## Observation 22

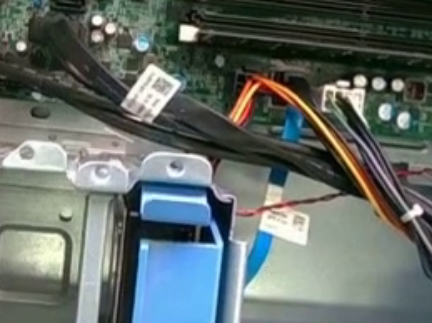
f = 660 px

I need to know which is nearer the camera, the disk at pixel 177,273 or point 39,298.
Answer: The disk at pixel 177,273
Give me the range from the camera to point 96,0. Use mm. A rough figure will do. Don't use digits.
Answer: Two hundred ninety millimetres
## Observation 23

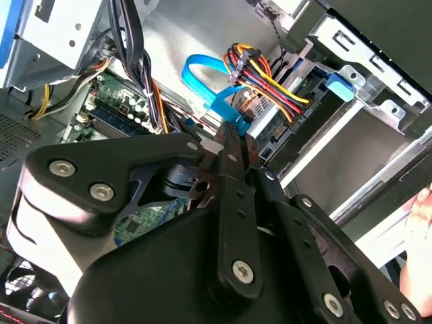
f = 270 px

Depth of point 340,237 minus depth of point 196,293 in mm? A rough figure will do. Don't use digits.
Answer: Forty-three millimetres
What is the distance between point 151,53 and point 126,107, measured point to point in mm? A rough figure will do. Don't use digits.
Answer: Sixty-eight millimetres
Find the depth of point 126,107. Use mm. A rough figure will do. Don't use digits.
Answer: Three hundred eight millimetres
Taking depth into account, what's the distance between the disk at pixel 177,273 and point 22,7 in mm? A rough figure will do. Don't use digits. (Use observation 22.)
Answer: One hundred seventy-two millimetres
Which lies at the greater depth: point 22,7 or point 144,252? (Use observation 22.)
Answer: Point 22,7
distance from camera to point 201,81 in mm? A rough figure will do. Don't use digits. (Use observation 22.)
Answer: Three hundred one millimetres
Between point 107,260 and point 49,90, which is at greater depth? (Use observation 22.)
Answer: Point 49,90
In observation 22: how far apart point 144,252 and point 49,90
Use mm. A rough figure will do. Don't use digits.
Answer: One hundred three millimetres
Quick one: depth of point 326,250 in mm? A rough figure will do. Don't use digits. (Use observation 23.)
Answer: One hundred six millimetres
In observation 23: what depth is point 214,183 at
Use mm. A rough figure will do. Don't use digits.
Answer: One hundred six millimetres
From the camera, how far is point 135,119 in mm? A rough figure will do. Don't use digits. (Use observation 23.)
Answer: Three hundred twelve millimetres
